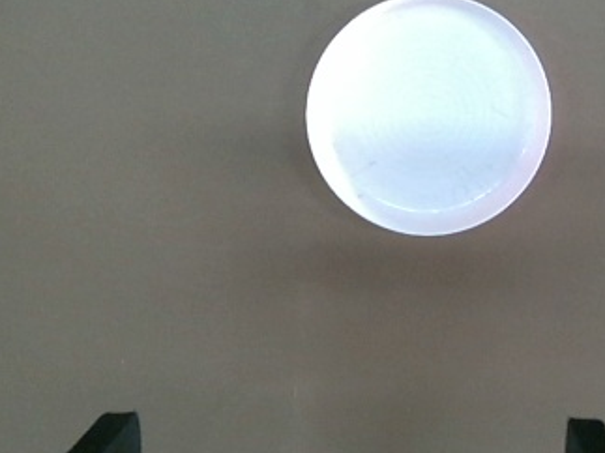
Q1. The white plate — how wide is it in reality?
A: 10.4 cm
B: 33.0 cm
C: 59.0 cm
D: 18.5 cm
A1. D: 18.5 cm

